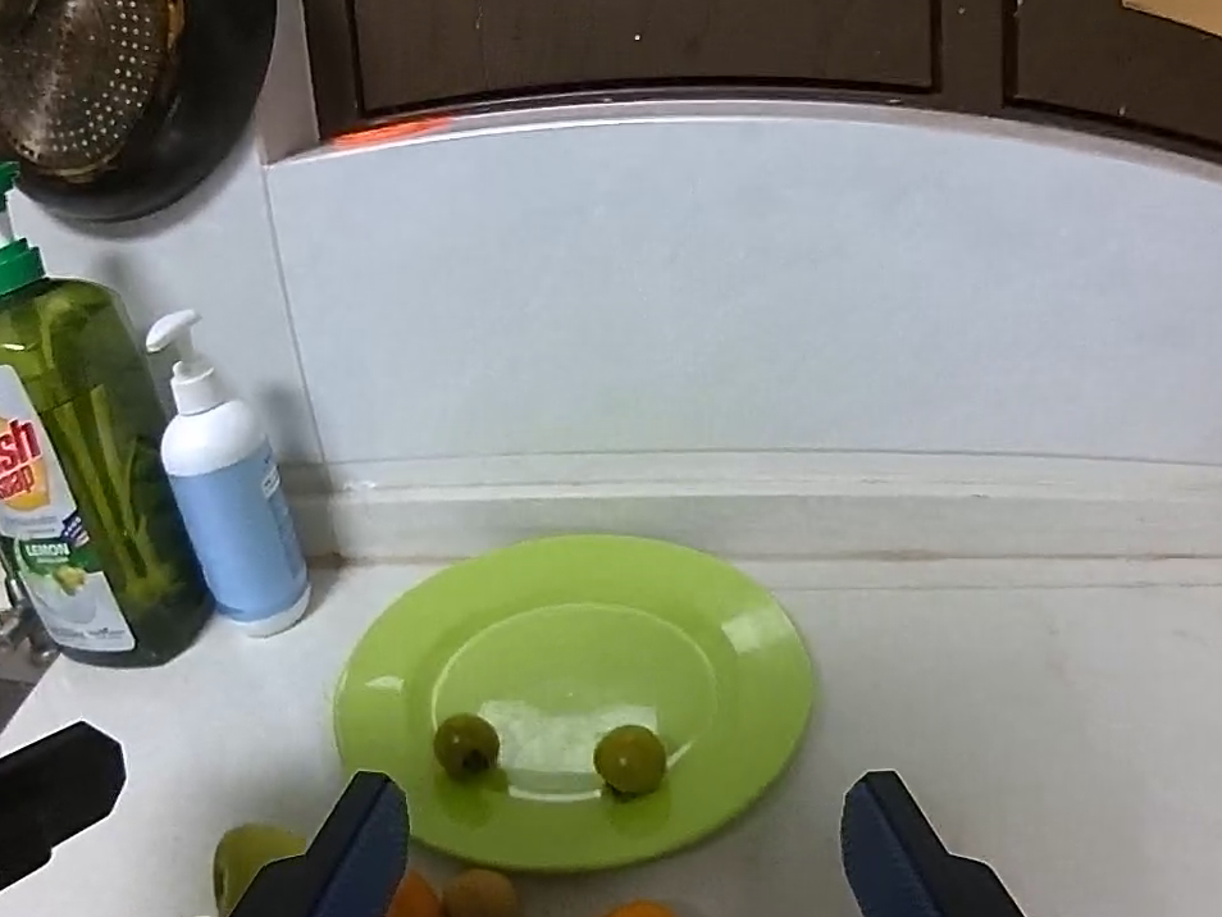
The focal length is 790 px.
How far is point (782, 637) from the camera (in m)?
0.37
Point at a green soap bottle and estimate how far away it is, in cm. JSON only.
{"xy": [62, 419], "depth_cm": 31.5}
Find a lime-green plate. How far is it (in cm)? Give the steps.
Location: (560, 638)
Endpoints: (334, 703), (810, 703)
Size in the image = 810 − 334 = 476 px
Actual size ≈ 21.8 cm
Distance = focal length × actual size ÷ size in the image = 790 × 21.8 ÷ 476 = 36.2 cm
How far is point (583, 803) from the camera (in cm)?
31.3
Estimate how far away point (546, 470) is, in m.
0.46
